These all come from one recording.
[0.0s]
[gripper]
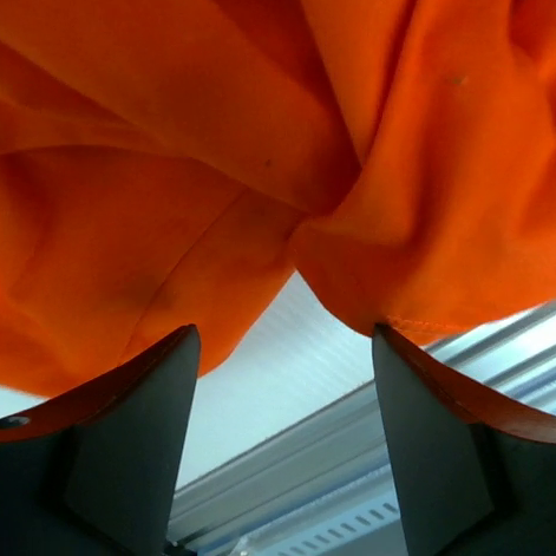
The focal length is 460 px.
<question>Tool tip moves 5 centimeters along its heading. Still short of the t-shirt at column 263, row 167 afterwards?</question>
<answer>Nope.</answer>
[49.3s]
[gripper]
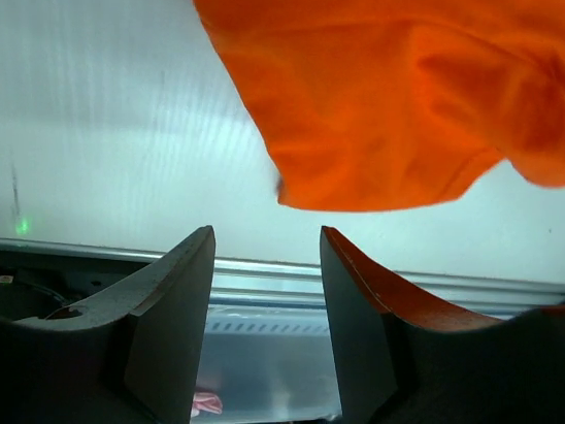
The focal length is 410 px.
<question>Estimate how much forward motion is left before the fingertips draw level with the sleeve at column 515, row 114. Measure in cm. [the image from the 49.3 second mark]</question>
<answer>4.8 centimeters.</answer>
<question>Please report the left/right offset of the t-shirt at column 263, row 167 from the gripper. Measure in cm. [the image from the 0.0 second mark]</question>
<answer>Left: 0.5 centimeters.</answer>
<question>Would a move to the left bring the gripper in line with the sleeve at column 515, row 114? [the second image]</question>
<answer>Nope.</answer>
